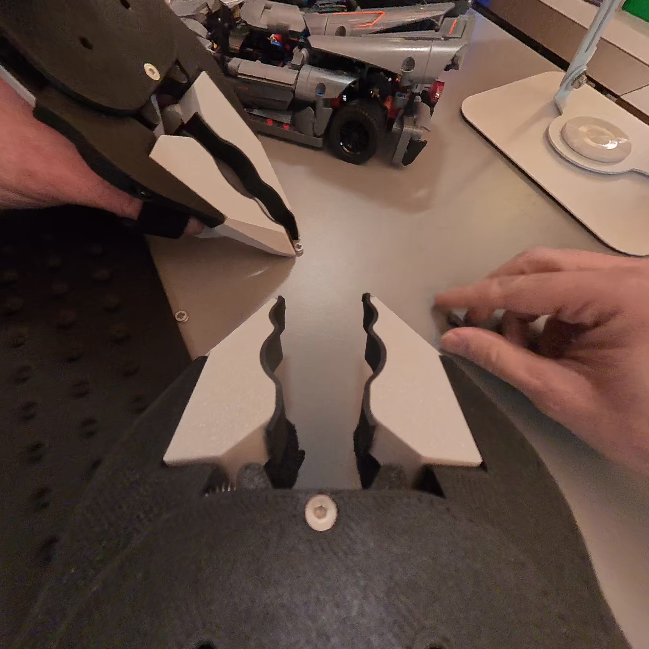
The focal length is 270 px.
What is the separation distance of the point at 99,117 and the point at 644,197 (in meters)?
0.40

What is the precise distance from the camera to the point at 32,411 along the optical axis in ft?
0.45

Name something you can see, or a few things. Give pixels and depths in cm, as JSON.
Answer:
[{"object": "black perforated board", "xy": [52, 351], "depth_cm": 14.9}, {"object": "screw", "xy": [181, 316], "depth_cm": 18.3}, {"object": "grey Lego Technic car", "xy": [333, 88], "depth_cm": 20.8}]

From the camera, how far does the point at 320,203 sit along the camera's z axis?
0.748ft

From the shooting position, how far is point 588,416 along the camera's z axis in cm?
11.9

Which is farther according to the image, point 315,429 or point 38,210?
point 38,210

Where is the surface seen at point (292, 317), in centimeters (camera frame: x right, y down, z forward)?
(-2.2, -0.5, 18.7)

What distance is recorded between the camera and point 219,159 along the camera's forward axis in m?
0.16

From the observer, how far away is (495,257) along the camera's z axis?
21.4 cm

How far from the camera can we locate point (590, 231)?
9.00 inches

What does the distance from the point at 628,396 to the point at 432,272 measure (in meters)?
0.12

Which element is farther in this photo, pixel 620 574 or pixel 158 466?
pixel 620 574

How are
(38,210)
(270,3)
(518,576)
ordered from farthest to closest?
(270,3), (38,210), (518,576)

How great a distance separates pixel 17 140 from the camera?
10.9 centimetres

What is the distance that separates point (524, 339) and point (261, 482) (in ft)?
0.59

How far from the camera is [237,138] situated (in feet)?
0.51

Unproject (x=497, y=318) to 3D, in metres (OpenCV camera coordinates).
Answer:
(0.121, -0.004, 0.191)

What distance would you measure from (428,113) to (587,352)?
0.22 m
